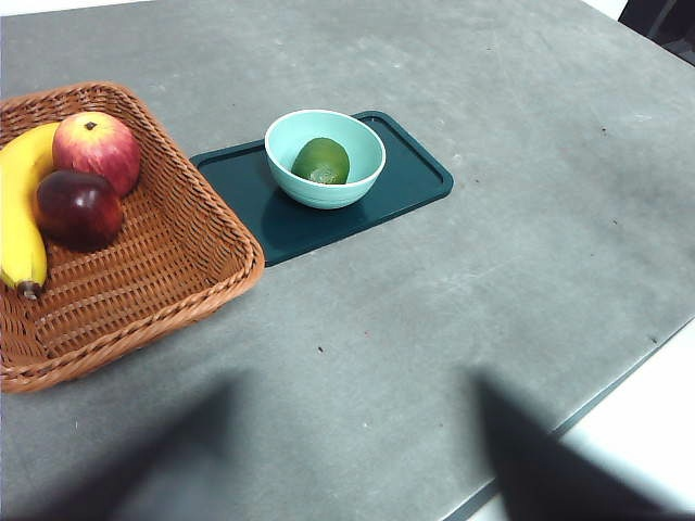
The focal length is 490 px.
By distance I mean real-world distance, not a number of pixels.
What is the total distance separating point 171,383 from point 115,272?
0.111m

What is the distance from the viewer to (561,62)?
826mm

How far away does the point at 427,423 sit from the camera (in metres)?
0.384

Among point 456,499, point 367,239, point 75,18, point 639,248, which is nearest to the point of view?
point 456,499

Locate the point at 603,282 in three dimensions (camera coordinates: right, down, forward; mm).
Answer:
(257, 23, 514)

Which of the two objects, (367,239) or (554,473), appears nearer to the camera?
(554,473)

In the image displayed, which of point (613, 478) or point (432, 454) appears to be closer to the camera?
point (613, 478)

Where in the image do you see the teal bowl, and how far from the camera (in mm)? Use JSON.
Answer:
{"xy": [326, 199], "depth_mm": 478}

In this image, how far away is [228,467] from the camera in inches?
13.33

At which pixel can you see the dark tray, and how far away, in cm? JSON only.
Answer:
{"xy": [408, 174], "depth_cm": 57.1}

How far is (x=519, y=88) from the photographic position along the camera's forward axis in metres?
0.746

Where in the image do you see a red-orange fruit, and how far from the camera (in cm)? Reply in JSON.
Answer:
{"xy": [98, 149], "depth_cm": 41.3}

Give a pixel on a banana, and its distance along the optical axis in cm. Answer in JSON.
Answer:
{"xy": [20, 207], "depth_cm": 39.0}

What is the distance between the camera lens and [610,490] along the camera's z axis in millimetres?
70

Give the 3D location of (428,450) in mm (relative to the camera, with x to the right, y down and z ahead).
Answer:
(55, 143, 370)

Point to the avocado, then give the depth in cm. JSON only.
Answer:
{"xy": [321, 162], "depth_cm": 49.6}

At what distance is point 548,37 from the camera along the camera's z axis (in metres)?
0.883

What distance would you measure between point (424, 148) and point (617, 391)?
0.344 metres

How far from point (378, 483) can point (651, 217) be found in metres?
0.470

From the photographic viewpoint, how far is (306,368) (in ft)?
1.302

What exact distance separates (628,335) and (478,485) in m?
0.225

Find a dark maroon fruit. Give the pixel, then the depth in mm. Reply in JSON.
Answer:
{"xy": [79, 210], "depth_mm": 381}

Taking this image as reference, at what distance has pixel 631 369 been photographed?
45.1cm
